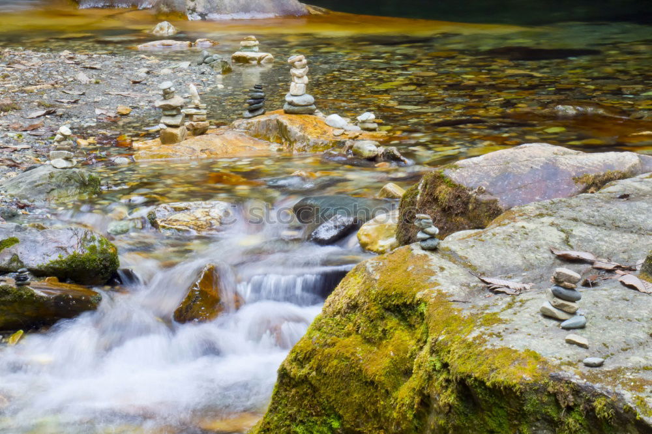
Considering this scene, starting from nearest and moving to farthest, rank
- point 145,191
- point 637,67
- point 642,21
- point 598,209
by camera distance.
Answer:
1. point 598,209
2. point 145,191
3. point 637,67
4. point 642,21

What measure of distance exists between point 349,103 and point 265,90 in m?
2.17

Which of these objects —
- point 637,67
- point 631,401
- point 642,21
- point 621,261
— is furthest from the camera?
point 642,21

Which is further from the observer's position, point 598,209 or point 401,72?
point 401,72

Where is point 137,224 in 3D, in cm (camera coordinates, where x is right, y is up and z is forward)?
(-181, -7, 609)

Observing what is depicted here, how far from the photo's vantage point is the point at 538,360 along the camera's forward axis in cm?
185

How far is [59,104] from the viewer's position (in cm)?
1050

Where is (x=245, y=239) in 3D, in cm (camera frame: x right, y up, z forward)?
(-75, -21, 586)

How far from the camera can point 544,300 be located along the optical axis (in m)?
2.20

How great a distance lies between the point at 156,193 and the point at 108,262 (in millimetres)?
1907

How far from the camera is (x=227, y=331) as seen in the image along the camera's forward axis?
4602mm

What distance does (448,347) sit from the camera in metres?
2.07

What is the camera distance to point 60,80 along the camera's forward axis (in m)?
11.8

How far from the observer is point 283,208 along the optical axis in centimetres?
640

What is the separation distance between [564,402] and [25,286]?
3.83 metres

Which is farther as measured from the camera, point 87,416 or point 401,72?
point 401,72

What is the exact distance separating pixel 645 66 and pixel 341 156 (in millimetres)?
8396

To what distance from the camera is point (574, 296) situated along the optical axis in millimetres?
2010

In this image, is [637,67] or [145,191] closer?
[145,191]

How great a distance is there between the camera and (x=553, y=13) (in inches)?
984

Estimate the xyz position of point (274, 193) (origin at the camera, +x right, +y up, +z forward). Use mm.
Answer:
(-552, 250, 6801)

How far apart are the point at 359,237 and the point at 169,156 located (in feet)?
12.1

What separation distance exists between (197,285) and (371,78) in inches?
351
